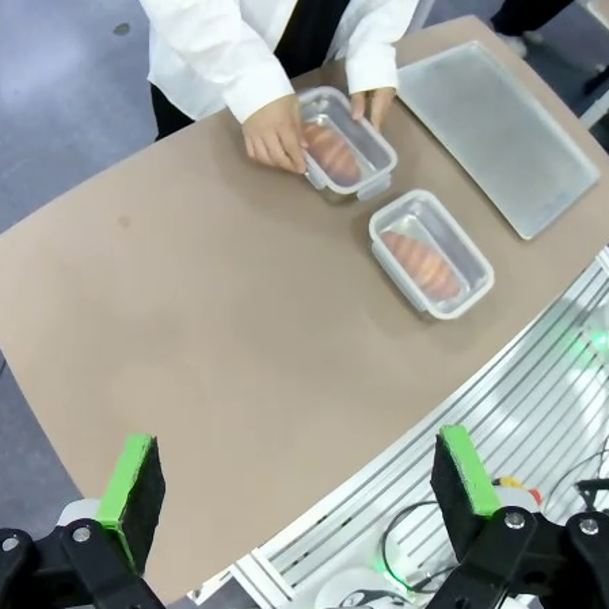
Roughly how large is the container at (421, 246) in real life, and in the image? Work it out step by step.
True span ≈ 19.6 cm
Edges: (386, 205), (470, 306)
Span in pixels = √((470 - 386)² + (306 - 205)²) = 131 px
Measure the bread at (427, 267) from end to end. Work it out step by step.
True span ≈ 12.9 cm
Edges: (399, 234), (452, 297)
Span in pixels = √((452 - 399)² + (297 - 234)²) = 82 px
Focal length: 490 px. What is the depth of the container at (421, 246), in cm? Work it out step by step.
Depth = focal length · true span / span in pixels = 490 · 19.6 / 131 = 73.3 cm
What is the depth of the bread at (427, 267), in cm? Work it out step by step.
Depth = focal length · true span / span in pixels = 490 · 12.9 / 82 = 77.1 cm
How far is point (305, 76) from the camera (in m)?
0.839
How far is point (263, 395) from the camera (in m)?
0.665
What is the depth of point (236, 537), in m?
0.603
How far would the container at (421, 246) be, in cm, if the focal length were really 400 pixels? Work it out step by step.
Depth = focal length · true span / span in pixels = 400 · 19.6 / 131 = 59.8 cm
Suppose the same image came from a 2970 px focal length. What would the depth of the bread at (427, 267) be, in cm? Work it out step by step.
Depth = focal length · true span / span in pixels = 2970 · 12.9 / 82 = 467.2 cm
